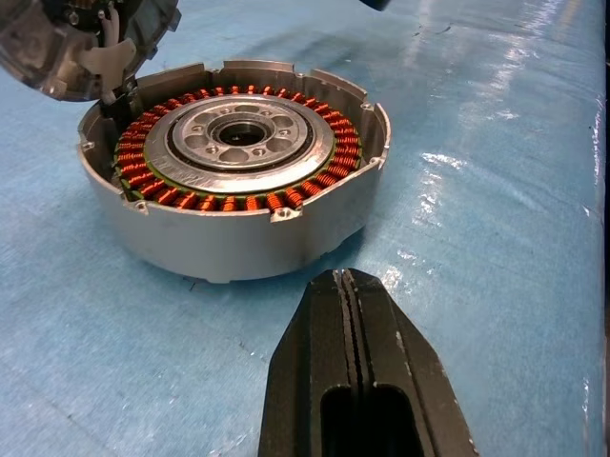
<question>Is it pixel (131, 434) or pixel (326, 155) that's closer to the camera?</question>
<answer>Pixel (131, 434)</answer>
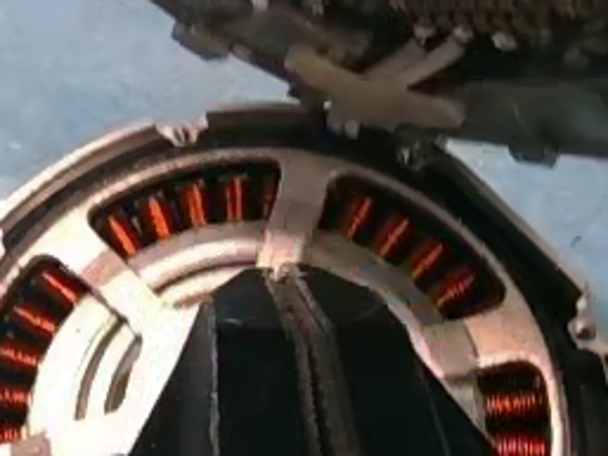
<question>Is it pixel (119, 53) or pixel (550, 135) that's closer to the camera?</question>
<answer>Pixel (550, 135)</answer>
